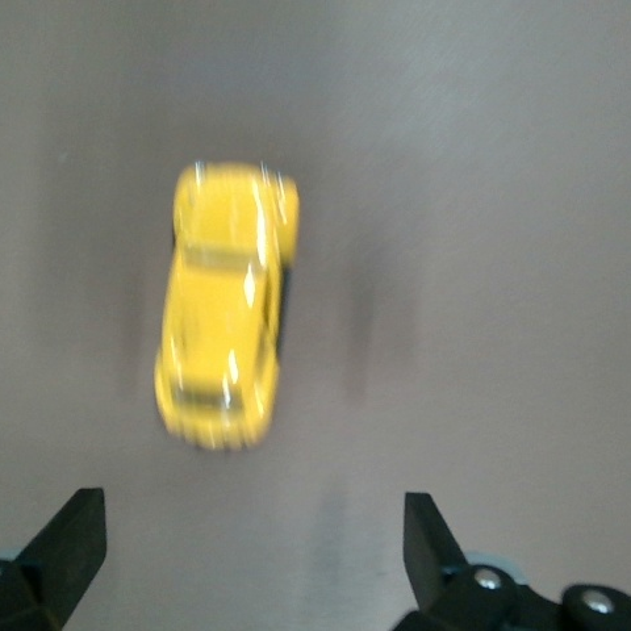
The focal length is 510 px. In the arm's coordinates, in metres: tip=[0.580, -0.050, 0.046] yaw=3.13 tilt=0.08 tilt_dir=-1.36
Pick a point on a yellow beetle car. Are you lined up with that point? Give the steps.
Yellow beetle car: pixel (234, 210)
Spot straight below the gripper: (267, 458)
Gap right in the image ≈ -0.007 m
Gap up in the image ≈ 0.094 m
Image right, in the arm's axes = (cos(yaw), sin(yaw)) = (cos(3.13), sin(3.13)) = (-1.000, 0.012)
Image up, in the arm's axes = (-sin(yaw), cos(yaw)) = (-0.012, -1.000)
Move = gap right × image right + gap up × image up = -0.007 × (-1.000, 0.012) + 0.094 × (-0.012, -1.000) = (0.006, -0.094) m
New position = tip + move = (0.580, -0.050) + (0.006, -0.094) = (0.586, -0.144) m
Length of the move = √(0.006² + (-0.094)²) = 0.094 m
Lined up (within 0.02 m)? 0.094 ≥ 0.02, so no
